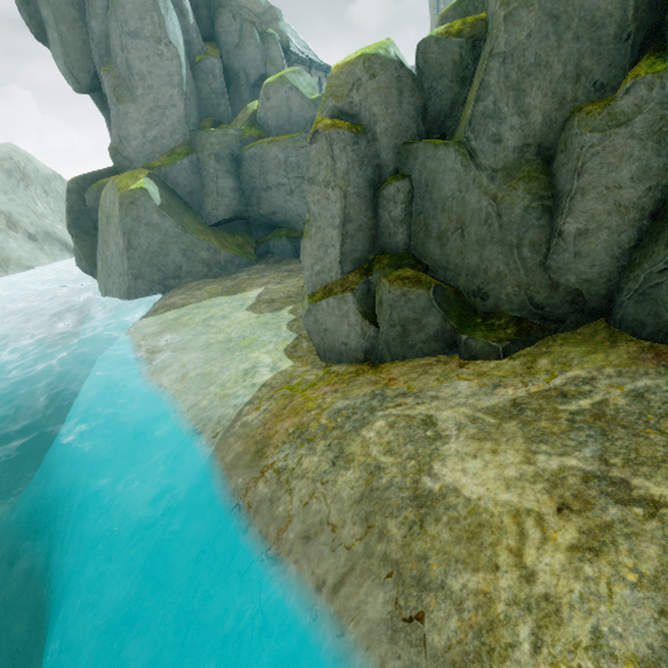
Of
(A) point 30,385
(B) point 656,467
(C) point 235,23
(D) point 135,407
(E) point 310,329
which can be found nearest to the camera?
(B) point 656,467

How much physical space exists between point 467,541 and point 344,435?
8.42ft

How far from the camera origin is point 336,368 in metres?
9.31

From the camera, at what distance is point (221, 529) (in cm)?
651

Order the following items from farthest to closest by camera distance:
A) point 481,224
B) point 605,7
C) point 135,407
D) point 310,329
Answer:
1. point 135,407
2. point 310,329
3. point 481,224
4. point 605,7

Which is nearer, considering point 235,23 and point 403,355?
point 403,355

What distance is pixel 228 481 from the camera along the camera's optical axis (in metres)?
7.16

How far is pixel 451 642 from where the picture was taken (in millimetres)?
3788

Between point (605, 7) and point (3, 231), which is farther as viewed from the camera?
point (3, 231)

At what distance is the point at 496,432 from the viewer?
18.0ft

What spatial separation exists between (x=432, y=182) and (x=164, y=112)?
815 inches

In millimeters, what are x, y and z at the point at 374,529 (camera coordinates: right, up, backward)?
(480, -2270, -4929)

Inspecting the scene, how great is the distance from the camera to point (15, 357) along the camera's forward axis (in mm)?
26010

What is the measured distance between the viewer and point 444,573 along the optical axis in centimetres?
417

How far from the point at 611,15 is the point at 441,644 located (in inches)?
315

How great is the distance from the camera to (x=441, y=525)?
454 cm

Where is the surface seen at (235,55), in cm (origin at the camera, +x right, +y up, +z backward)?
(-592, 1680, -2761)

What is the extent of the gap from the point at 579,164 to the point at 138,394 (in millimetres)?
10909

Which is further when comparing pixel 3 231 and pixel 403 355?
pixel 3 231

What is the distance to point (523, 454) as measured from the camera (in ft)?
16.3

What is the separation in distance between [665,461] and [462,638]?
2.79 meters

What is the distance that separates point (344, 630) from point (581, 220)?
636cm

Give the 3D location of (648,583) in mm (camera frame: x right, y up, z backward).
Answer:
(2603, -2075, -3454)
